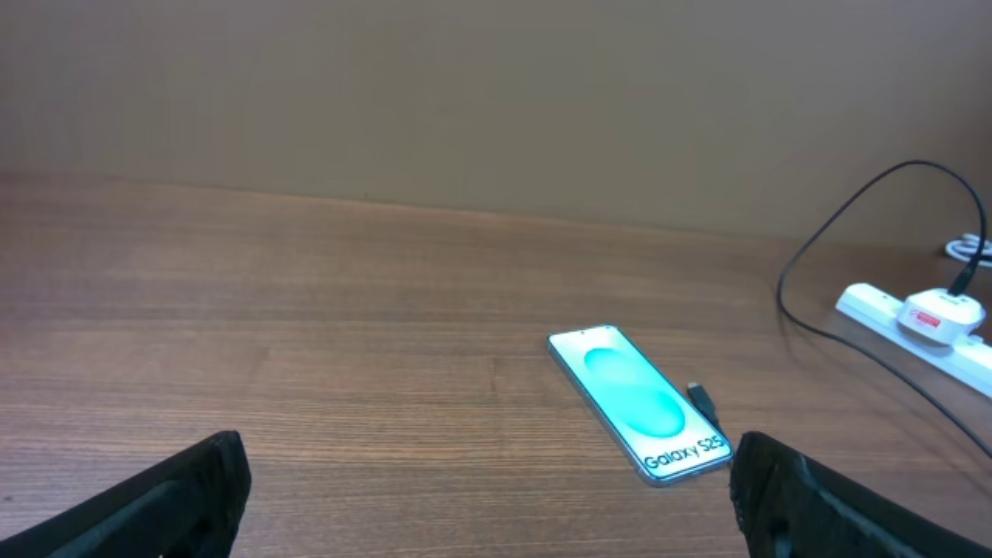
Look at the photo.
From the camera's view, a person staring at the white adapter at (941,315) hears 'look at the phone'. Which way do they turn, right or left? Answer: left
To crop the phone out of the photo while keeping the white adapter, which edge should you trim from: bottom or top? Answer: bottom
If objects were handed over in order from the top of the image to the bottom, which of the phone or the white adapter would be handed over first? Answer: the white adapter
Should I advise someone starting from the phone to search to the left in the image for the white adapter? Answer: no
